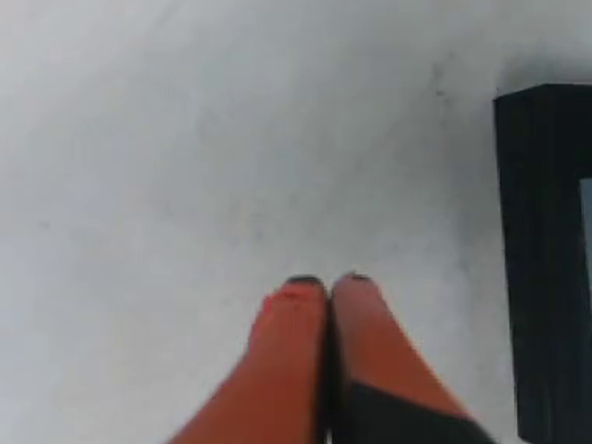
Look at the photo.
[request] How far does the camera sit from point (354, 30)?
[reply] I'd say 17.7 cm.
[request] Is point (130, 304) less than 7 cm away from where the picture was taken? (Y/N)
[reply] N
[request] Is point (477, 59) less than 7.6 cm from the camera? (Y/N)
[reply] N
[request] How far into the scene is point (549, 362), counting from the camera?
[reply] Somewhere near 17.3 cm.
